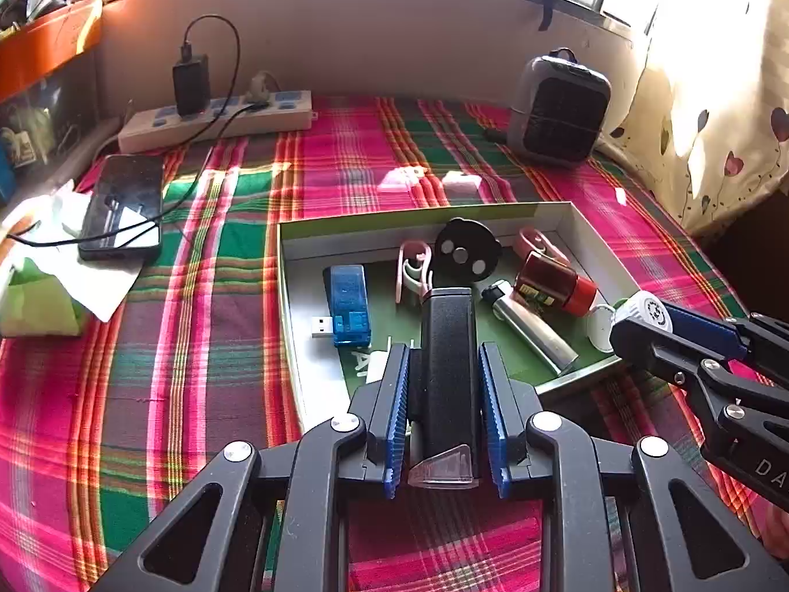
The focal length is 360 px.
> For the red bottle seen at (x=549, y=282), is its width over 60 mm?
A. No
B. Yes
A
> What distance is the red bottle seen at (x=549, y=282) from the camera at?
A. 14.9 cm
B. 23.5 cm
B
